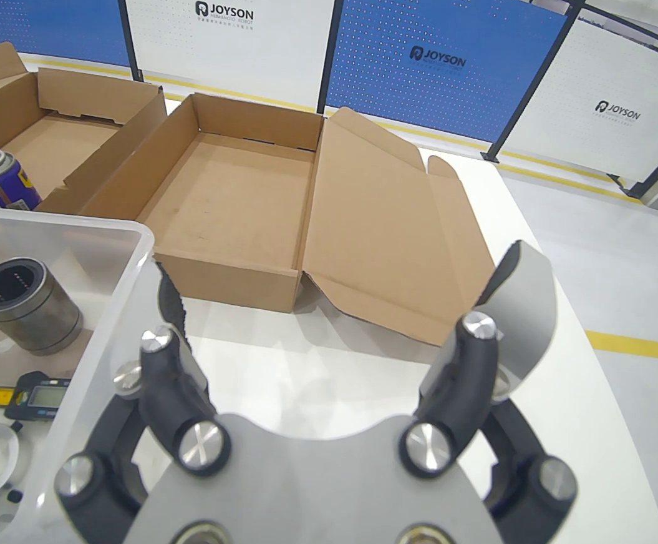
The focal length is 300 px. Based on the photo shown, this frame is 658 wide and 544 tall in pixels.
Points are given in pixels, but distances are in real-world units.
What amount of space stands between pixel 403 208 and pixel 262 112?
10.71 inches

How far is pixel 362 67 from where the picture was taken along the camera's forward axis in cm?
200.6

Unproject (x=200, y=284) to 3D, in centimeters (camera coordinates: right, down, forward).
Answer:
(-12.1, 1.2, 28.0)

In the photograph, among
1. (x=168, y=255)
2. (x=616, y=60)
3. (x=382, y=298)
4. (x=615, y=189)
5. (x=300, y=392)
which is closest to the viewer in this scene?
(x=168, y=255)

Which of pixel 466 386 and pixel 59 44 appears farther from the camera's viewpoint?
pixel 59 44

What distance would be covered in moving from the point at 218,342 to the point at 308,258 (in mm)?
115

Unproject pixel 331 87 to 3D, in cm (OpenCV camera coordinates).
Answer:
(2.4, -139.6, 213.8)

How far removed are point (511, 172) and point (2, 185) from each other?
2.71m

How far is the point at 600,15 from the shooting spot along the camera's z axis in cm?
161.9

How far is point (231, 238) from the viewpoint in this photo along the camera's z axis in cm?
35.6

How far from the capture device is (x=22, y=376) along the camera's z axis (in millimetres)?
217

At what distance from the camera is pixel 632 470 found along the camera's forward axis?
27.9 centimetres

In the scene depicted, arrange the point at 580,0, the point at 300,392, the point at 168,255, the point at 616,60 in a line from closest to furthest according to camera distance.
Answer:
the point at 168,255, the point at 300,392, the point at 580,0, the point at 616,60

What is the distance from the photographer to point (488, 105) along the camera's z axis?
6.957 ft

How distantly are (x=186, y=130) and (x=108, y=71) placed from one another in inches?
105.55

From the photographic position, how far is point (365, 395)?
28.0cm

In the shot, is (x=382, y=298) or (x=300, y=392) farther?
(x=382, y=298)

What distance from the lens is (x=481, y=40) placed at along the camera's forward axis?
5.907ft

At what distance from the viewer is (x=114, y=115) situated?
432 mm

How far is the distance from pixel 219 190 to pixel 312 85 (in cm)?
216.2

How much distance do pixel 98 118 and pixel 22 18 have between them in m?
2.89

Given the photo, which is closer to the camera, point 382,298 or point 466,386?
point 466,386

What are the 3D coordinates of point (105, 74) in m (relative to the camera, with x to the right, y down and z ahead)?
(-1.820, -1.591, 2.141)
